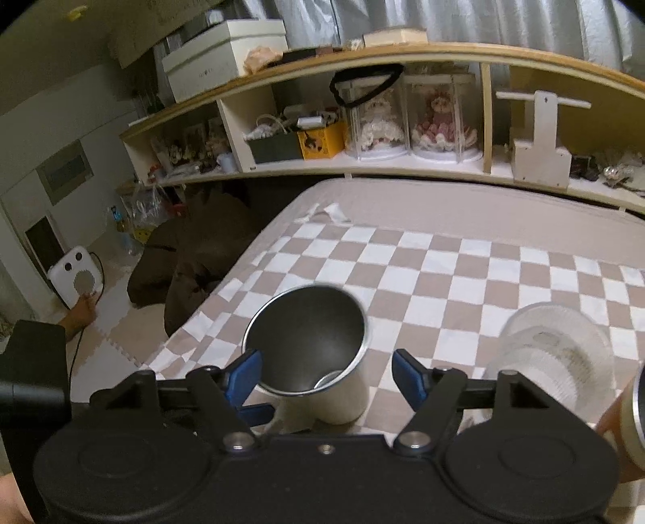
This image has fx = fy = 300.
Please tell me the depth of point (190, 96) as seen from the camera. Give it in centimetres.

roughly 73.9 centimetres

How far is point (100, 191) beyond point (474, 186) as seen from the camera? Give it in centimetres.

roughly 105.8 centimetres

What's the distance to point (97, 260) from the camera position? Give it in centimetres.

roughly 108.2 centimetres

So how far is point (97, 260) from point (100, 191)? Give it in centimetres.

roughly 95.3 centimetres

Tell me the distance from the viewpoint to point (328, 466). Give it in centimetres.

roughly 4.9 centimetres

